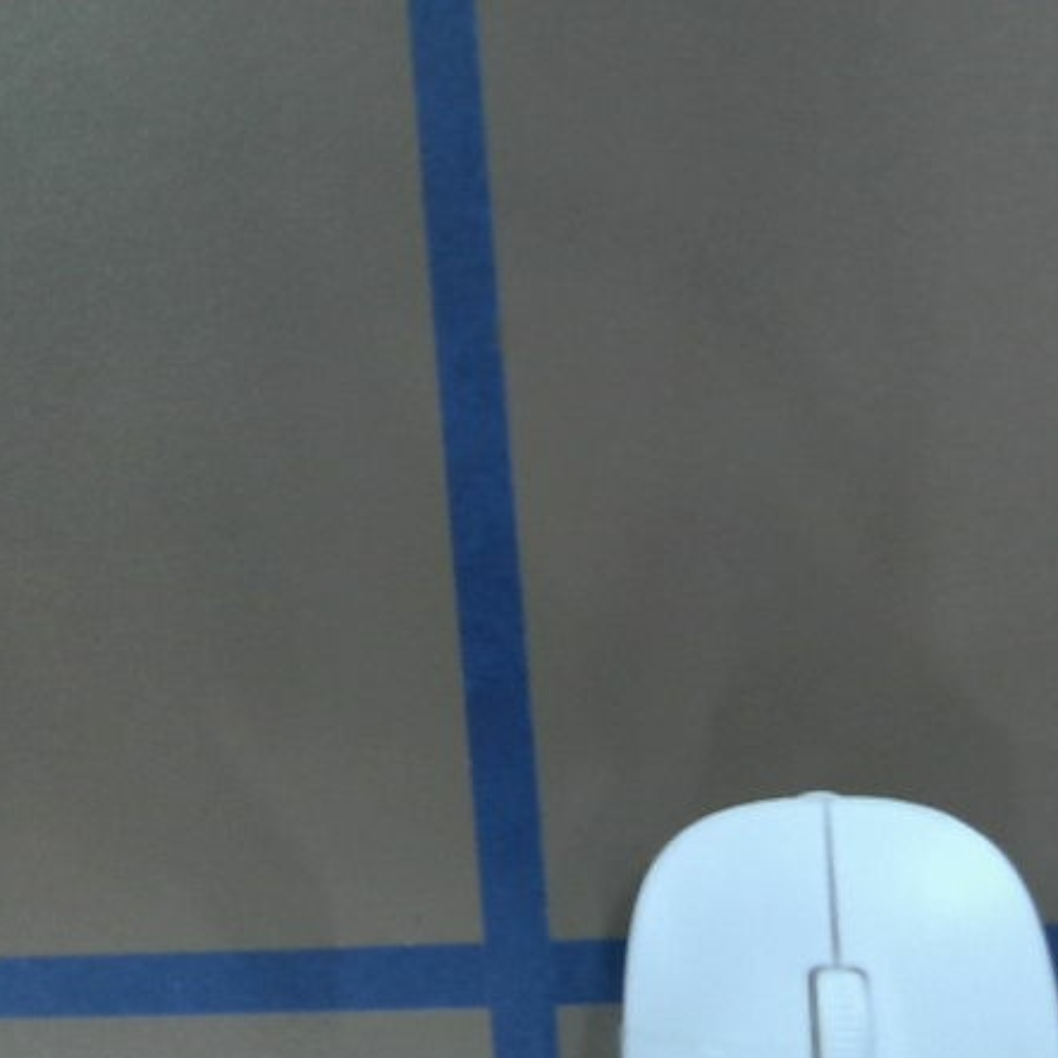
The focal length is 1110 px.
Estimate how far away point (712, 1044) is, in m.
0.136
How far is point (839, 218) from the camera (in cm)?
15.6
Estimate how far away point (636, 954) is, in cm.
14.1
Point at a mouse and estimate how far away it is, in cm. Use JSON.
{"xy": [841, 980], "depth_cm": 13.6}
